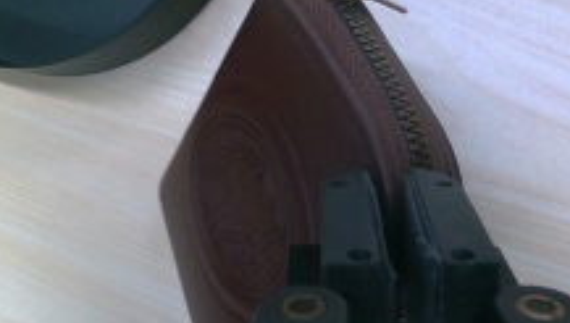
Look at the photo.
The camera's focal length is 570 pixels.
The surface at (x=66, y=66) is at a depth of 201 mm.
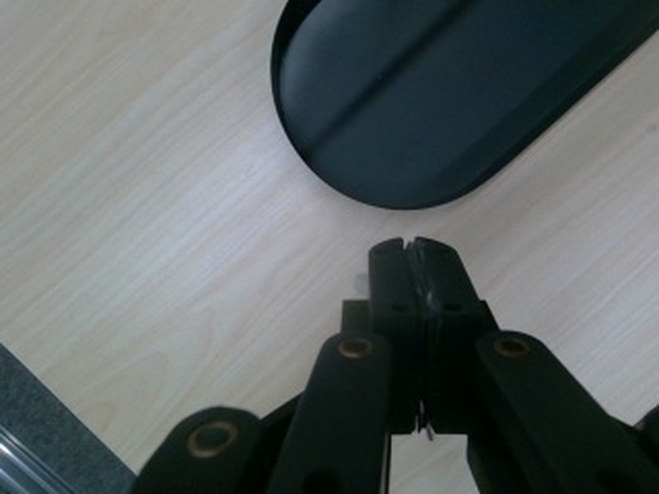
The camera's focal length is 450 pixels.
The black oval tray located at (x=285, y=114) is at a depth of 278 mm.
